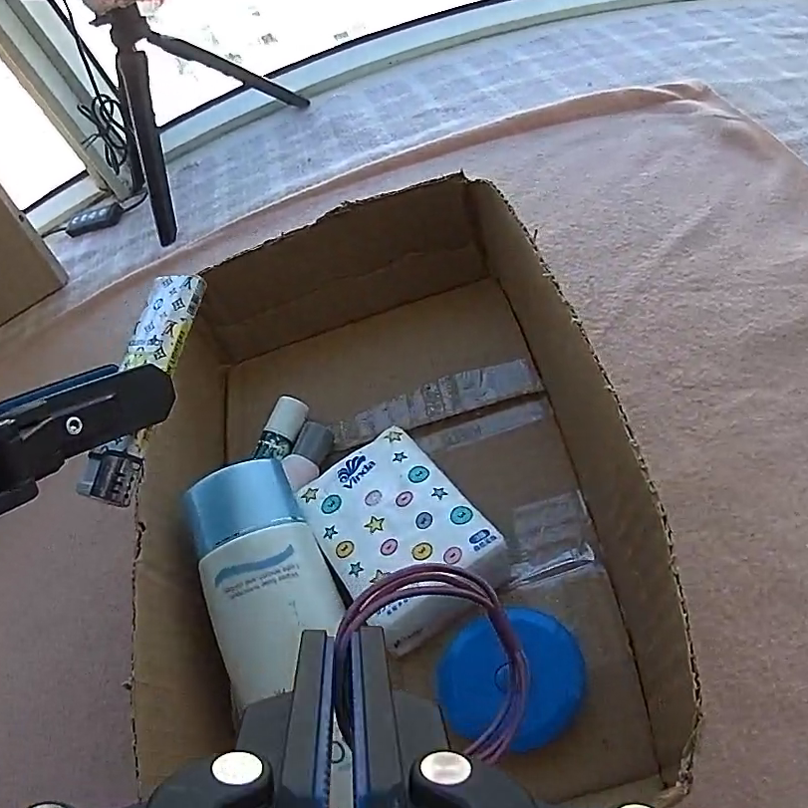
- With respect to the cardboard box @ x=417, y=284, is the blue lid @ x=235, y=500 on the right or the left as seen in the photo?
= left
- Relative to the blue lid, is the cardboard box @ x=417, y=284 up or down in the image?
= up
